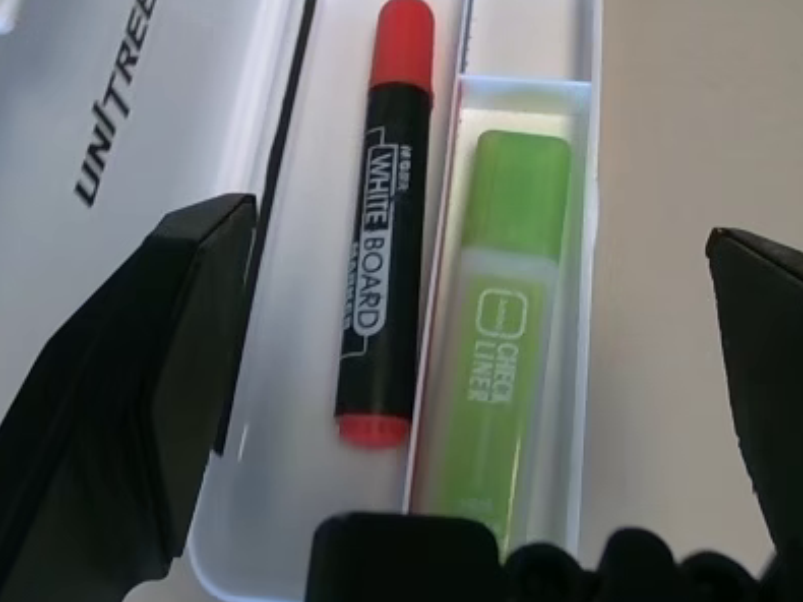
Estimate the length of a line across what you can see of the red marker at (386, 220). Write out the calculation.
Physical size ~ 1.6 cm
Edge pixels: (357, 218), (422, 224)
Size in the image = sqrt((422 - 357)**2 + (224 - 218)**2) = 65 px
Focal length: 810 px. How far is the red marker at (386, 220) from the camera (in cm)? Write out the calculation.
Distance from the camera = focal length * physical size / size in the image = 810 * 1.6 / 65 = 19.9 cm
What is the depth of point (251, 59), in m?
0.217
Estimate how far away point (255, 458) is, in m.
0.193
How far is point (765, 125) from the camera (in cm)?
21.5
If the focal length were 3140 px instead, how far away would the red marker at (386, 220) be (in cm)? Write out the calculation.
Distance from the camera = focal length * physical size / size in the image = 3140 * 1.6 / 65 = 77.3 cm
